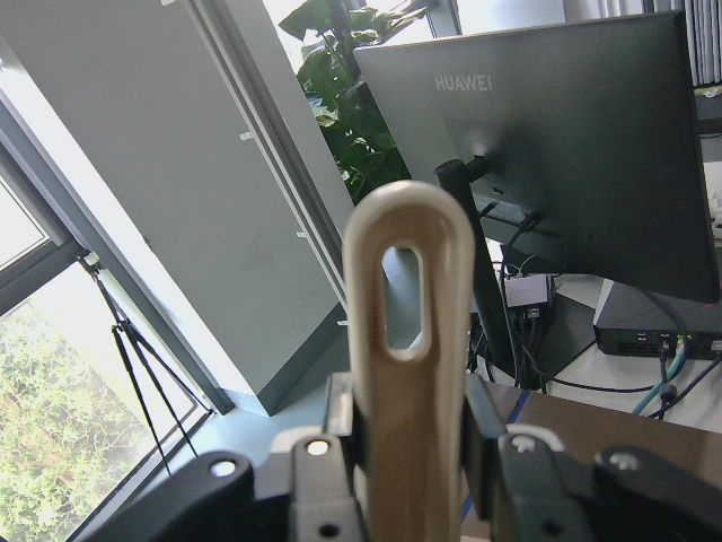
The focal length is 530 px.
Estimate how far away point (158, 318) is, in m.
1.934
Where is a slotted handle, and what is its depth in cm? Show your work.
Pixel: (410, 388)
Opposite edges: (351, 361), (465, 361)
Size in the image = 465 - 351 = 114 px
True size: about 2.9 cm
Distance from the camera = focal length * true size / size in the image = 530 * 2.9 / 114 = 13.5 cm
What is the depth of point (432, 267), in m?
0.128
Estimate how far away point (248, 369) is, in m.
1.969
